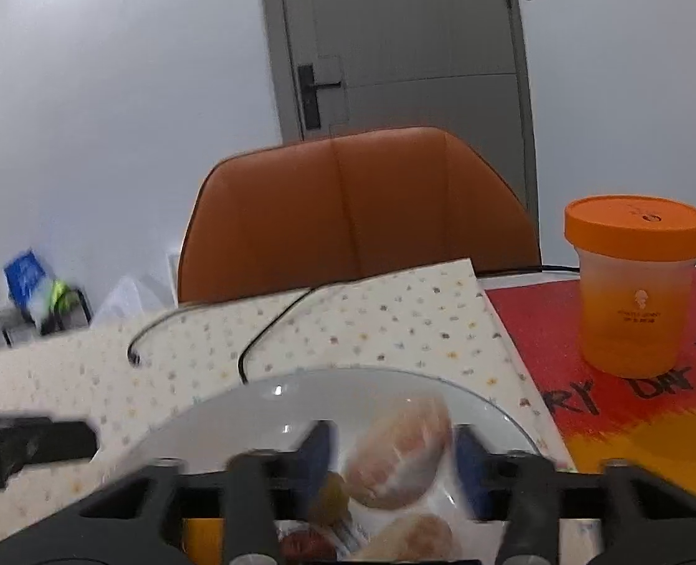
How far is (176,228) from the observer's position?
1648 millimetres

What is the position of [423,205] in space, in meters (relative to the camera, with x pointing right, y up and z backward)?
(0.099, 0.104, -0.612)

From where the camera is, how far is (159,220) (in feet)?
5.377

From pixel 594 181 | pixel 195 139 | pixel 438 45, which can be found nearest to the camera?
pixel 594 181

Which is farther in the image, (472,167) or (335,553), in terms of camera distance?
(472,167)

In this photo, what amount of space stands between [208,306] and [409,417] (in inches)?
15.70

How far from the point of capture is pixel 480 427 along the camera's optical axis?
19.6 centimetres

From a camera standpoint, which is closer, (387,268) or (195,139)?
(387,268)

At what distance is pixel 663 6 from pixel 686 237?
0.758 meters

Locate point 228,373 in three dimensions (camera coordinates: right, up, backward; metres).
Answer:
(-0.093, -0.068, -0.345)

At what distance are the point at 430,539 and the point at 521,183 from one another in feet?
5.198

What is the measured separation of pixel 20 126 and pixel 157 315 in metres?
1.693

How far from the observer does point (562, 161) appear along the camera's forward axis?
1.293 metres

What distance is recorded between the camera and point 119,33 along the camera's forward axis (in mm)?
1404

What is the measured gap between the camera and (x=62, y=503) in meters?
0.222

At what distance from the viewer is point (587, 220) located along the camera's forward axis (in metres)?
0.241

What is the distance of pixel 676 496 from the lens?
0.200 ft

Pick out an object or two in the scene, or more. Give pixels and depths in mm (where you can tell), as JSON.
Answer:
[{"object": "orange-lidded tub", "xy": [635, 289], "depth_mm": 233}, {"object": "plate", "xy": [266, 401], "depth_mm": 247}, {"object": "dark red fruit", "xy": [306, 544], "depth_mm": 158}, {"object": "peeled citrus segment", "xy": [399, 458], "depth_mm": 117}, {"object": "green-brown fruit", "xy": [330, 496]}]
